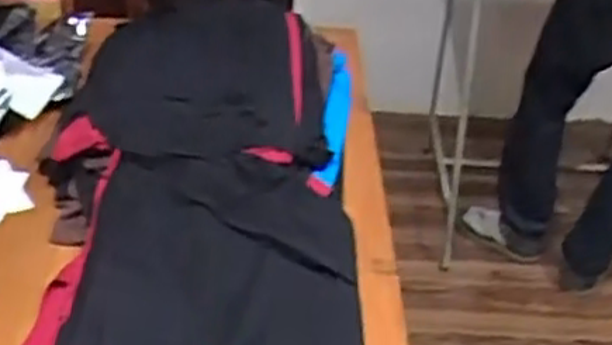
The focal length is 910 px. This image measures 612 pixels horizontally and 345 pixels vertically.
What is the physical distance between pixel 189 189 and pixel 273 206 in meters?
0.111

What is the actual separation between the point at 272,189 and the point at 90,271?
26.1 cm

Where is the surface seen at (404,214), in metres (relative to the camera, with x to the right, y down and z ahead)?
(0.287, 0.126, 2.697)

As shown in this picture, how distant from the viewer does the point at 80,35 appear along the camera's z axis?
1614 mm

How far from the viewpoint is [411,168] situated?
2.946 meters

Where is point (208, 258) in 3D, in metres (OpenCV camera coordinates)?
(-0.120, 0.106, 1.122)

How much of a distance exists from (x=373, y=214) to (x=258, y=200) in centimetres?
19.9

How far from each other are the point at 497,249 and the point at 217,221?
64.16 inches

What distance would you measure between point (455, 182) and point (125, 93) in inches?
59.63

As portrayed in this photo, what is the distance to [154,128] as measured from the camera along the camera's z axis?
1303 millimetres

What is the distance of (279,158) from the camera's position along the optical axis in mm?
1280

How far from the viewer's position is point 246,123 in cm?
135.5

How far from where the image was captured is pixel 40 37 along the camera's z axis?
5.319 ft

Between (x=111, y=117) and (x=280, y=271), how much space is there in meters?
0.364

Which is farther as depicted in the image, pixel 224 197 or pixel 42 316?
pixel 224 197

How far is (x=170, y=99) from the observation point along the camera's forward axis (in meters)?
1.324

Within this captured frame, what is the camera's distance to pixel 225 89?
1369 millimetres

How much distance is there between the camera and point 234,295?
3.597 feet

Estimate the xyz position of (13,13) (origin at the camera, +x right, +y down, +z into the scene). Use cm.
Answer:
(-50.8, -27.4, 159.8)
